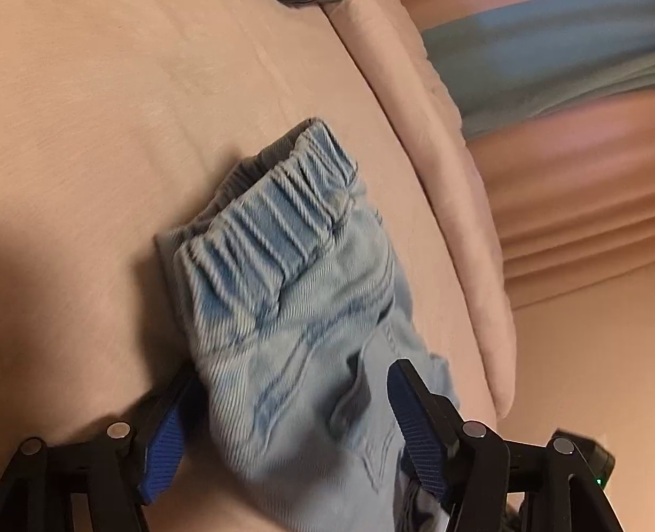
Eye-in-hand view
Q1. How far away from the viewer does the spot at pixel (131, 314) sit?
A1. 90 mm

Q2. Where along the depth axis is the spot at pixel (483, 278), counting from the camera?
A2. 625 mm

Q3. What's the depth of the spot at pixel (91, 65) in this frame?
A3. 85 mm

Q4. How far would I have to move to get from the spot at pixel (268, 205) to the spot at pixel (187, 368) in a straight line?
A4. 62 mm

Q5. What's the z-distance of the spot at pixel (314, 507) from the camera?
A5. 106 mm

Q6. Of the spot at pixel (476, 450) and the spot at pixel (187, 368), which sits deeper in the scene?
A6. the spot at pixel (187, 368)

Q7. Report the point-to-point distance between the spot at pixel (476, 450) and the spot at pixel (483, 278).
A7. 624 mm

